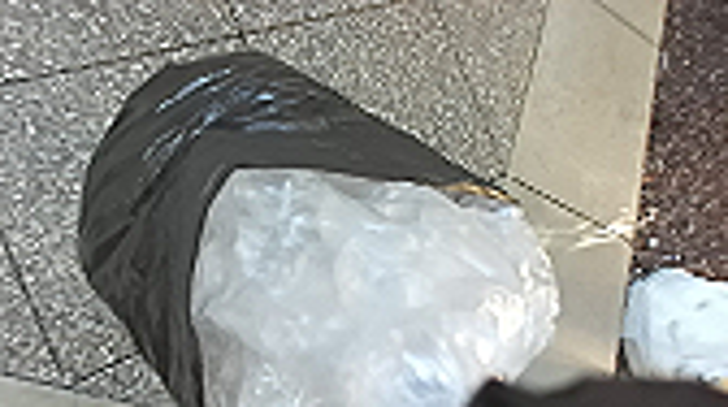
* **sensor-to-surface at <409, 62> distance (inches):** 43
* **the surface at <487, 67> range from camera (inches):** 47
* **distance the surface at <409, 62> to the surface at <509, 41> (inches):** 15
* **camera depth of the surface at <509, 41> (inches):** 49
